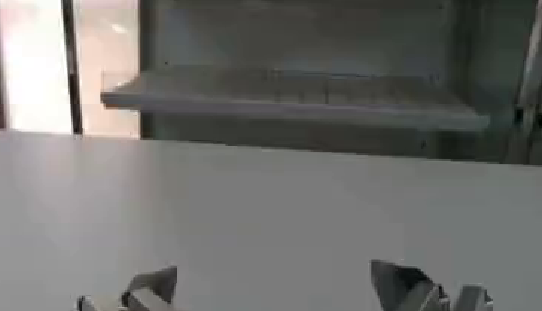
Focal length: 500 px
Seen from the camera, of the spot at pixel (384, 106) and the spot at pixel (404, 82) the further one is the spot at pixel (404, 82).
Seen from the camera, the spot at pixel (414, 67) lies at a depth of 1.5 m.
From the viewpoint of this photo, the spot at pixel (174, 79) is 1.3 m away.
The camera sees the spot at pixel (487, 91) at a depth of 1.3 m.
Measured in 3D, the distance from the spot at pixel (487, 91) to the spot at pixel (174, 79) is 0.8 m.
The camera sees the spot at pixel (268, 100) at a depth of 1.2 m.
